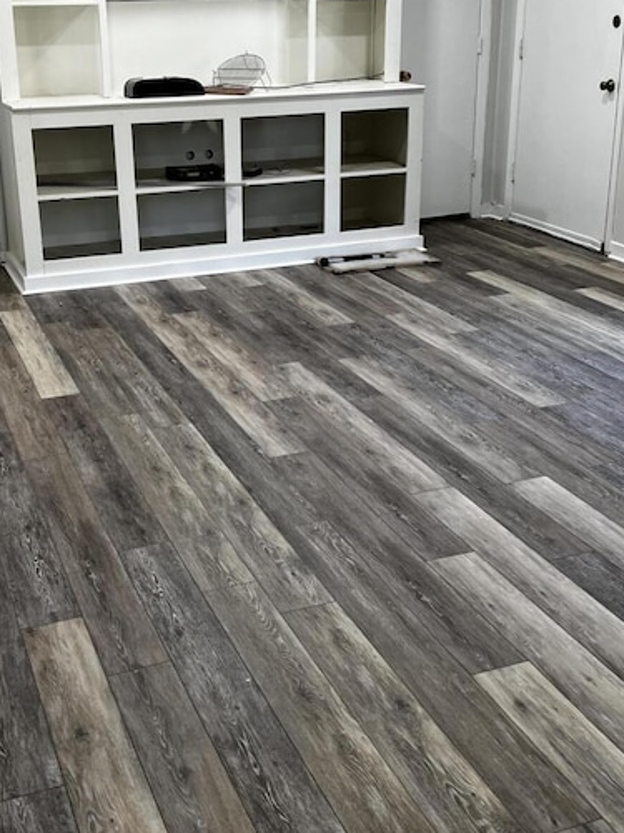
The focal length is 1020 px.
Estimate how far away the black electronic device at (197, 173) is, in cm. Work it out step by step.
Endpoints: (164, 174), (223, 172)
True size ≈ 31.1 cm
Size in pixels = √((223 − 164)² + (174 − 172)²) = 59 px
Distance = focal length × true size ÷ size in pixels = 1020 × 31.1 ÷ 59 = 537.7 cm
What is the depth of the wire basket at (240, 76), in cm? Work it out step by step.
Endpoints: (211, 84), (267, 67)
True size ≈ 31.4 cm
Size in pixels = √((267 − 211)² + (84 − 67)²) = 59 px
Distance = focal length × true size ÷ size in pixels = 1020 × 31.4 ÷ 59 = 542.8 cm
